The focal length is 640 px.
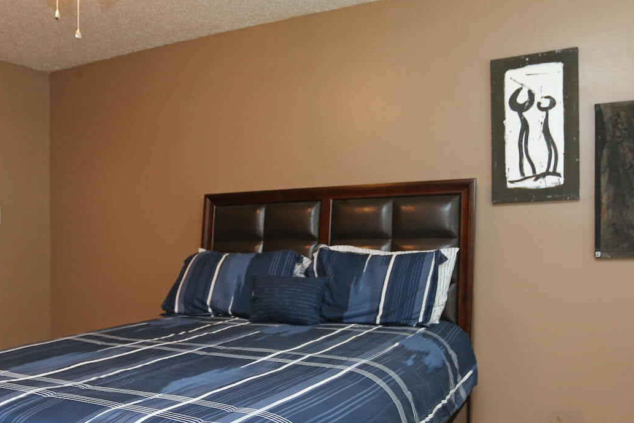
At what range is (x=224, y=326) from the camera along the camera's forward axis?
2992 millimetres

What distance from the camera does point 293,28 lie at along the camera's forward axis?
396 centimetres

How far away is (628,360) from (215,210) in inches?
95.5

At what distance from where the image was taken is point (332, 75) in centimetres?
382

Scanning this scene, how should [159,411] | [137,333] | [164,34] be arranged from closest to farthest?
1. [159,411]
2. [137,333]
3. [164,34]

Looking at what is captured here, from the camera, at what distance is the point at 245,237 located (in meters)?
3.87

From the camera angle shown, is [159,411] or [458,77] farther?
[458,77]

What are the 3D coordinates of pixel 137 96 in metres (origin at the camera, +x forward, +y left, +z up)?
(4.49, 1.28, 0.81)

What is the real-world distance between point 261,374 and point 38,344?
102 centimetres

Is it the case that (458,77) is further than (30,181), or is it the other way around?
(30,181)

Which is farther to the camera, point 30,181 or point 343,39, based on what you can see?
point 30,181

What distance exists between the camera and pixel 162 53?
440cm

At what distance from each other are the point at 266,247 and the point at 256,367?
5.88 feet

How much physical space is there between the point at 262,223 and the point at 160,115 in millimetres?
1191

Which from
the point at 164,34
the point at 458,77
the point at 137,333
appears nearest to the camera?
the point at 137,333

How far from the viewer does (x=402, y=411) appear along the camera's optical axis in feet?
6.57

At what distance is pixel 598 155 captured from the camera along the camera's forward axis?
318 cm

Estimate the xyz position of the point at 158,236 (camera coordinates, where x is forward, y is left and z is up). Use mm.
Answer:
(4361, 1111, -178)

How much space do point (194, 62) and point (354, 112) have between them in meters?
1.23

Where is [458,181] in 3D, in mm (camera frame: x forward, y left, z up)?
(3381, -721, 147)

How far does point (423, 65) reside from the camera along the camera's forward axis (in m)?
3.59

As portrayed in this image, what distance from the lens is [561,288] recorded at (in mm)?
3242

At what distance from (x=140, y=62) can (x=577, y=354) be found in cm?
332
